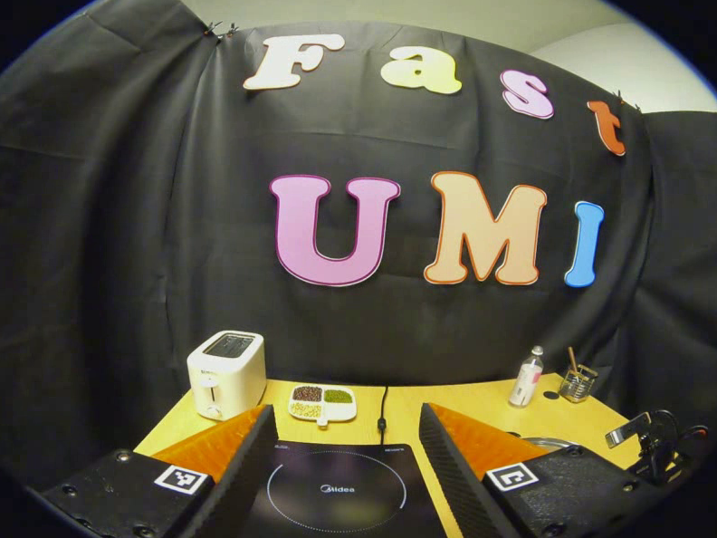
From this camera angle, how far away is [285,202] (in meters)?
0.646

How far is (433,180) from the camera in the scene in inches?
24.95

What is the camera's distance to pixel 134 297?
1.840ft

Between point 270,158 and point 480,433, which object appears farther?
point 270,158

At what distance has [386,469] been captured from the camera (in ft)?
1.153

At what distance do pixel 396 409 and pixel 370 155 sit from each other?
688mm

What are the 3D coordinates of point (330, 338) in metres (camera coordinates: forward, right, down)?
(0.701, -0.068, 0.197)

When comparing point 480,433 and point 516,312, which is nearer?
point 480,433

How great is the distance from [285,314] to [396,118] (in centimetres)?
62.5

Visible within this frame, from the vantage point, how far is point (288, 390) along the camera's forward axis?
0.655 metres

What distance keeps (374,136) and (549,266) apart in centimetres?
60.8

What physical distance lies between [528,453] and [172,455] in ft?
0.451

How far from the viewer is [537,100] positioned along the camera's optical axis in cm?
61.6

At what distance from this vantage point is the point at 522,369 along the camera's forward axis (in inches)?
23.32

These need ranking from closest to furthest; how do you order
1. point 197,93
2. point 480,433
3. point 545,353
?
1. point 480,433
2. point 197,93
3. point 545,353

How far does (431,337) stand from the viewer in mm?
707

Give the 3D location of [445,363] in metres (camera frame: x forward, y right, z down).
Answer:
(0.725, 0.241, 0.291)

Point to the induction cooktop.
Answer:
[337, 509]

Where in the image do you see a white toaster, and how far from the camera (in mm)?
(226, 373), 465 mm
